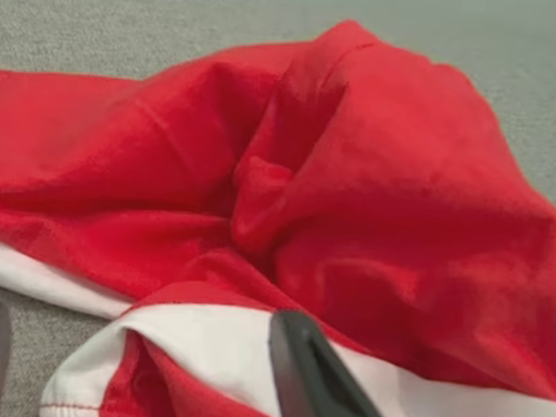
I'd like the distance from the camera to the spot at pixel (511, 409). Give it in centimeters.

16.5

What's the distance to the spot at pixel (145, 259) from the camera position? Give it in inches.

7.4

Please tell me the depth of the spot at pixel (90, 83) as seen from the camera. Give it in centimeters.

23.0

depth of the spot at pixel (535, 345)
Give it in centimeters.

17.2

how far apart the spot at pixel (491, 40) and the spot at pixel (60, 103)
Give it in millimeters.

338

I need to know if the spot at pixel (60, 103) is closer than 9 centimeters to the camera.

no

